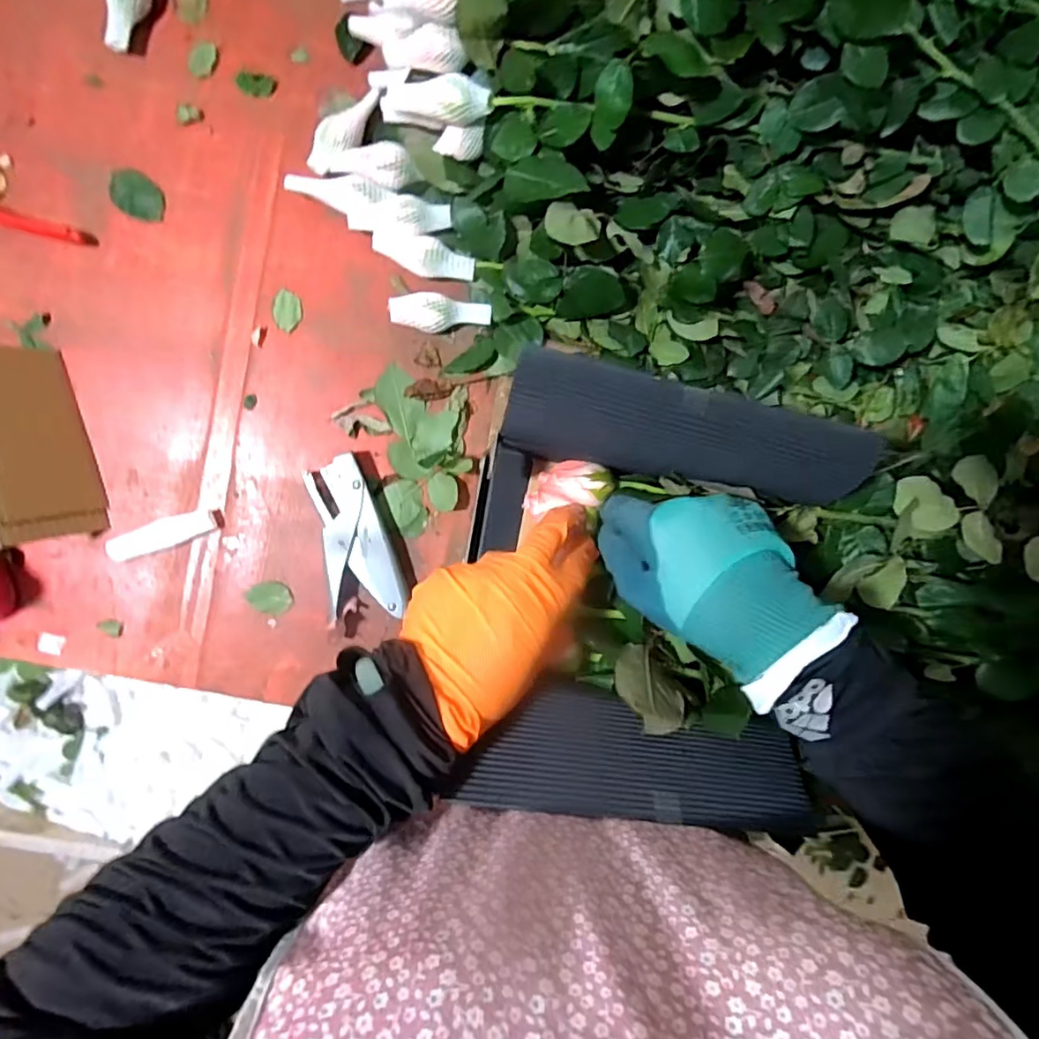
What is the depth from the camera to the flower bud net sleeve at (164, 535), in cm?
49.4
